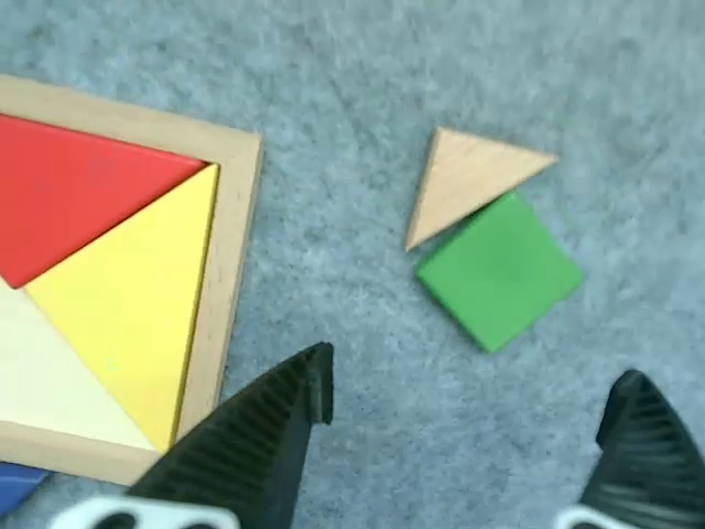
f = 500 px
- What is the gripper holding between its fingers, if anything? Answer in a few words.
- Nothing, it's open and empty
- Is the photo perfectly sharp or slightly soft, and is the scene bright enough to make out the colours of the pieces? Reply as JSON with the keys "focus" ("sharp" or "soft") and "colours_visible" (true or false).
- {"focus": "soft", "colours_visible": true}
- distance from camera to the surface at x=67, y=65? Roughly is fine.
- roughly 0.14 m
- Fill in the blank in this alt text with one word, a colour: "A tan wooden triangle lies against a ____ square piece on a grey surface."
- Green
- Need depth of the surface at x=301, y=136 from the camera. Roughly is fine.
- roughly 0.14 m
